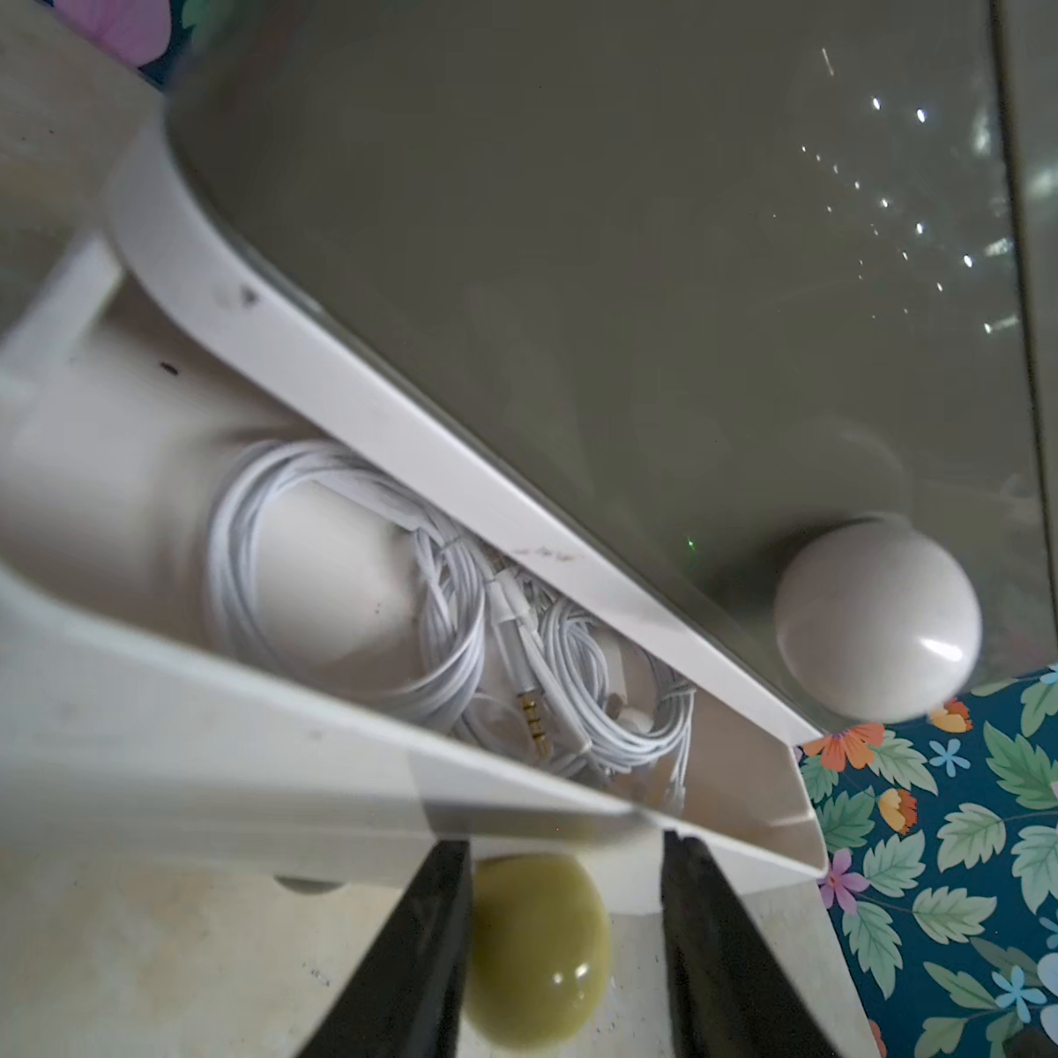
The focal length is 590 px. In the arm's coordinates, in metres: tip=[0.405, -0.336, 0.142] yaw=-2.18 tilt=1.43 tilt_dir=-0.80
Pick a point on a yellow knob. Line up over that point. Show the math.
Yellow knob: at (537, 954)
Spot straight below the gripper: (169, 1004)
Offset right in the picture: about -0.010 m (measured in the arm's xy plane; from this camera angle, the point appears right of the landing spot)
Offset up in the picture: about -0.014 m (measured in the arm's xy plane; from this camera angle, the point appears above the landing spot)
Picture right, in the arm's axes = (cos(yaw), sin(yaw)) = (cos(-2.18), sin(-2.18)) = (-0.572, -0.820)
Picture up, in the arm's axes = (-sin(yaw), cos(yaw)) = (0.820, -0.572)
Move = offset right * picture right + offset up * picture up = -0.010 * (-0.572, -0.820) + (-0.014) * (0.820, -0.572) = (-0.006, 0.016) m
New position = tip + move = (0.405, -0.336) + (-0.006, 0.016) = (0.399, -0.320) m
Distance to move = sqrt((-0.006)^2 + 0.016^2) = 0.017 m
Lined up before moving (within 0.02 m)? 0.017 < 0.02, so yes
